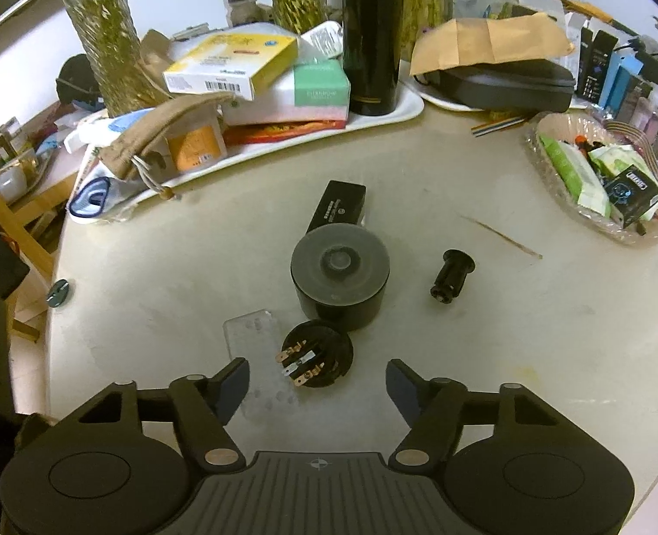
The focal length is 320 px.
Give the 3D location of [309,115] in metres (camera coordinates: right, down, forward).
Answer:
(-0.019, -0.160, 0.315)

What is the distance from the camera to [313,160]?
1.010 feet

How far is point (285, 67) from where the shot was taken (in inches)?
11.42

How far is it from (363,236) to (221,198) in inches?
6.08

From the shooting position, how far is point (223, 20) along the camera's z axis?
2.132 ft

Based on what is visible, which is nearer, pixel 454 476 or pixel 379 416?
pixel 454 476

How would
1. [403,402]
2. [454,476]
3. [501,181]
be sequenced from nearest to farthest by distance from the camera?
[454,476]
[403,402]
[501,181]

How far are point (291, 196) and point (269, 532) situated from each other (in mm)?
266

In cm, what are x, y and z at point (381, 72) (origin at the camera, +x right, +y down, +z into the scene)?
(5.9, -21.3, 30.6)

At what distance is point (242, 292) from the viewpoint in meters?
0.227

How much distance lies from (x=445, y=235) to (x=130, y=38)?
0.445 meters

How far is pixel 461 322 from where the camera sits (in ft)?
0.676

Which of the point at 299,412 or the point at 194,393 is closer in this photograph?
the point at 194,393

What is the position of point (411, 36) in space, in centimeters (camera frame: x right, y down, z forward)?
(13.9, -38.8, 42.9)

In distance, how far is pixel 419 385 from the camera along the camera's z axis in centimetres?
9.5

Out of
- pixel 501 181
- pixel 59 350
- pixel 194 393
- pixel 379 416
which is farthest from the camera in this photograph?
pixel 501 181

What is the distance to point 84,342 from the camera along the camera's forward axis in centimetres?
20.5

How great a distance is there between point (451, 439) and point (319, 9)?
1.532 feet

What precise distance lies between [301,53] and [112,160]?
0.230 metres

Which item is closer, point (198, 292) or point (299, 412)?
point (299, 412)

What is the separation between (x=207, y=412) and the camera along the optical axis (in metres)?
0.070

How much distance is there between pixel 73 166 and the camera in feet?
1.653

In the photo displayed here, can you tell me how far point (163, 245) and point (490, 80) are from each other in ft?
1.249
